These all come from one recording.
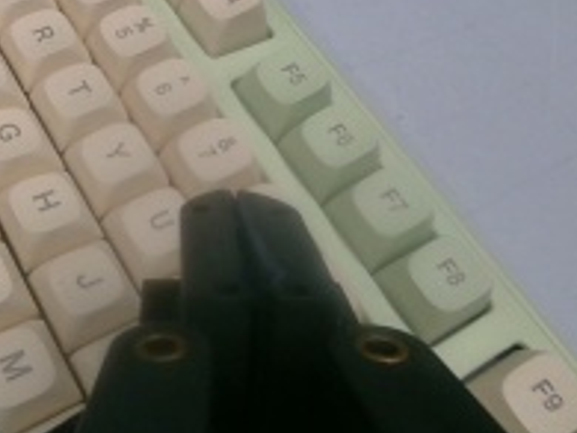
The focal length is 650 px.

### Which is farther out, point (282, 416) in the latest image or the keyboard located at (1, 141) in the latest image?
The keyboard located at (1, 141) in the latest image.

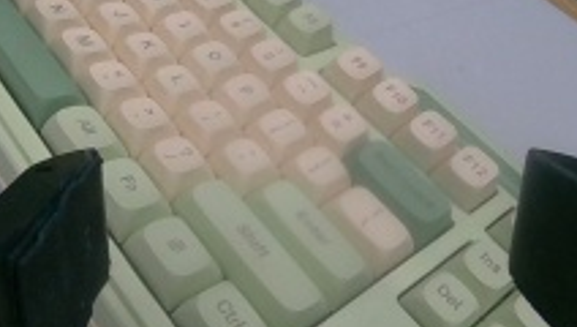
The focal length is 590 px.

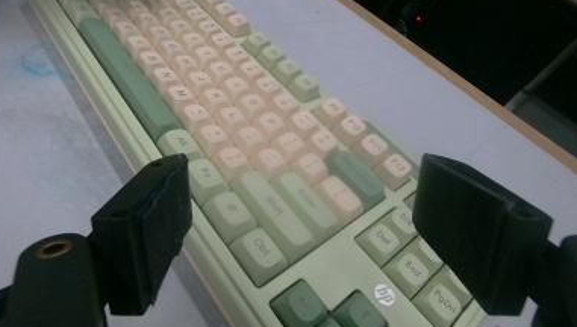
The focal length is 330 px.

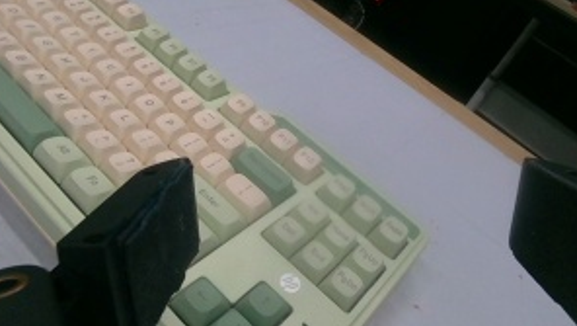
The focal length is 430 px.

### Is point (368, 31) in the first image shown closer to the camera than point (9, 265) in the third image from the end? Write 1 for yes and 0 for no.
0

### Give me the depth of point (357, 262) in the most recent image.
~8.3 inches.

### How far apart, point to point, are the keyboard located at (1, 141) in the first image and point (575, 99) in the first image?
~7.8 inches.

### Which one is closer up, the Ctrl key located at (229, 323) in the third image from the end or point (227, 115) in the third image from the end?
The Ctrl key located at (229, 323) in the third image from the end.

